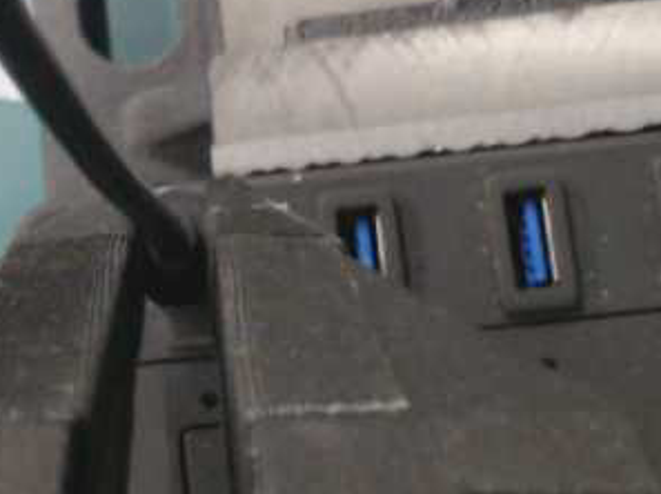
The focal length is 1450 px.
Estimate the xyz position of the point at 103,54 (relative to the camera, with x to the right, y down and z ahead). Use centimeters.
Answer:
(-3.9, -3.3, 24.4)

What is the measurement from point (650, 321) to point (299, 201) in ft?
0.149

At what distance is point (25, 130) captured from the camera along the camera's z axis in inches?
9.59

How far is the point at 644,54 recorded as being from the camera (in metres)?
0.189

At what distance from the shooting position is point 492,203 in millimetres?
183

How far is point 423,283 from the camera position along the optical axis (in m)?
0.183

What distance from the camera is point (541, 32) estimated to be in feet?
0.623

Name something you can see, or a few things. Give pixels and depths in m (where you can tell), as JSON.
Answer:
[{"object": "blue sockets", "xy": [533, 239], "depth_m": 0.185}, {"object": "USB", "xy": [172, 254]}, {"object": "hub", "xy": [644, 317], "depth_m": 0.182}]

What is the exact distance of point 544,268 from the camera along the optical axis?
0.184 m

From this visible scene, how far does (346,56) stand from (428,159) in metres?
0.017

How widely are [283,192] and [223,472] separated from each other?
0.036 metres

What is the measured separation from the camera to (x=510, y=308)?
0.180m

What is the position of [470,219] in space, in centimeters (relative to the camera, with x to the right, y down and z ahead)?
(1.8, -0.4, 18.4)

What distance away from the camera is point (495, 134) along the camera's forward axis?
0.617ft
